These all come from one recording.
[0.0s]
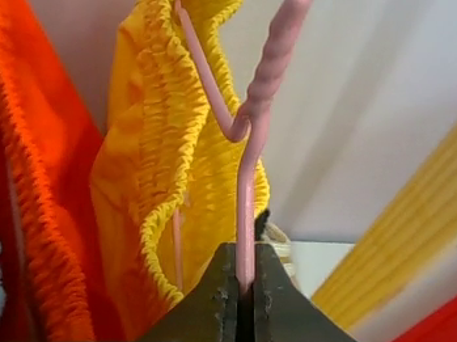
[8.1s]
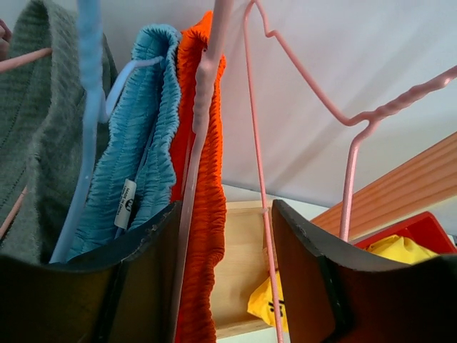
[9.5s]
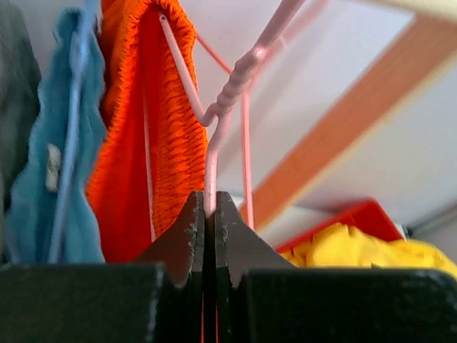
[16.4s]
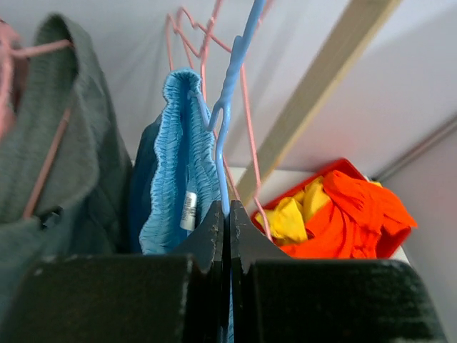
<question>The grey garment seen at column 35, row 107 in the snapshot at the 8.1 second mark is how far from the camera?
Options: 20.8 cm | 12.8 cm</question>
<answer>20.8 cm</answer>
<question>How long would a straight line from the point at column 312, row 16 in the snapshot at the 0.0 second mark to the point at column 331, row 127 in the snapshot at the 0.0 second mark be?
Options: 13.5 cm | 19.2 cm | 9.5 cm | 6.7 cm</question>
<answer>13.5 cm</answer>
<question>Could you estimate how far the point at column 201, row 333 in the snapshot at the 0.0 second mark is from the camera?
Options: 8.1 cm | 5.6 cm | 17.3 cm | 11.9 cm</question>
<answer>8.1 cm</answer>
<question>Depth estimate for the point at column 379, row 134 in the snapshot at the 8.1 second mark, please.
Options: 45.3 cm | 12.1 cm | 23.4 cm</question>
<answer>45.3 cm</answer>
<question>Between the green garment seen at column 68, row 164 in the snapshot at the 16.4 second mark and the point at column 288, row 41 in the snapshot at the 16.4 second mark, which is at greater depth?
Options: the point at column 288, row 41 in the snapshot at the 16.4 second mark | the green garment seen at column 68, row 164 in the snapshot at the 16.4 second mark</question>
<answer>the point at column 288, row 41 in the snapshot at the 16.4 second mark</answer>
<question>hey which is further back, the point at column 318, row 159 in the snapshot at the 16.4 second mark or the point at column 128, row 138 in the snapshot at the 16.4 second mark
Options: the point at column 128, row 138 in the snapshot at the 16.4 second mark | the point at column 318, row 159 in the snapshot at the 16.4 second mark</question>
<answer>the point at column 318, row 159 in the snapshot at the 16.4 second mark</answer>
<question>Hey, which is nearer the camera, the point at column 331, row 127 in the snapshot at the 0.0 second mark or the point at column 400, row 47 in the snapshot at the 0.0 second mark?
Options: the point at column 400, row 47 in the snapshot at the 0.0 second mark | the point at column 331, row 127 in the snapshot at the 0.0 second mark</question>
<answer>the point at column 400, row 47 in the snapshot at the 0.0 second mark</answer>
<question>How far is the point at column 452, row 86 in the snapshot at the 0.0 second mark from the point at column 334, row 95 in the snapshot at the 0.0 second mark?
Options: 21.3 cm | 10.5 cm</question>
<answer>10.5 cm</answer>
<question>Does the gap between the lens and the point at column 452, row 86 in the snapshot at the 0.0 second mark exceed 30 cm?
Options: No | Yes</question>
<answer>Yes</answer>
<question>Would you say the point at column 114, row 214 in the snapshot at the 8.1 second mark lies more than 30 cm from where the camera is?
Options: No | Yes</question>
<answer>No</answer>
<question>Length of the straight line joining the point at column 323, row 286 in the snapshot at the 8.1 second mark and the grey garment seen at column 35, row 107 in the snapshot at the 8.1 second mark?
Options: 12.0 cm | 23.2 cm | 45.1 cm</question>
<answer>23.2 cm</answer>
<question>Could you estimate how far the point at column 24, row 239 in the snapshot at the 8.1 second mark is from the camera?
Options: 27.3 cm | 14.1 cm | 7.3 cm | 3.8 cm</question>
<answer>14.1 cm</answer>
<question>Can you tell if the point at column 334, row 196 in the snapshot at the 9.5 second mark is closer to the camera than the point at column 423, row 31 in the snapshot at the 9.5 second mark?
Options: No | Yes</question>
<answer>No</answer>
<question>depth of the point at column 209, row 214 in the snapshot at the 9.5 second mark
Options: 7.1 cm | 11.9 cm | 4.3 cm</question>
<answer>11.9 cm</answer>
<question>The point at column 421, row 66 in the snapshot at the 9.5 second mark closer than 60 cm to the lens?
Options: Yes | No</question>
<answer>Yes</answer>
